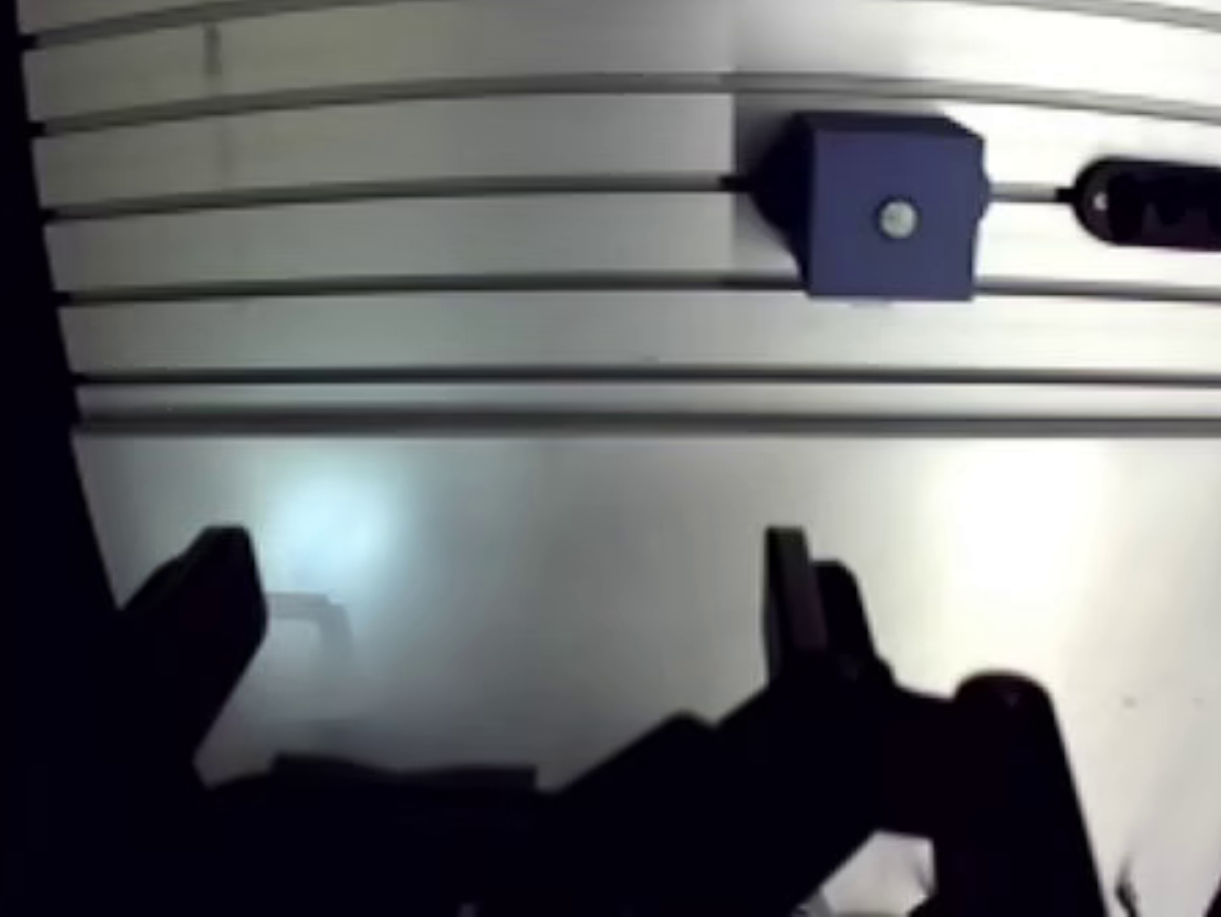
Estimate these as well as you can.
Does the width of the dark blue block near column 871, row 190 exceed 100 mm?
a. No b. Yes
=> a.
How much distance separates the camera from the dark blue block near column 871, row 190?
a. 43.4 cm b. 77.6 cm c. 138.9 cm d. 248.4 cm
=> a.
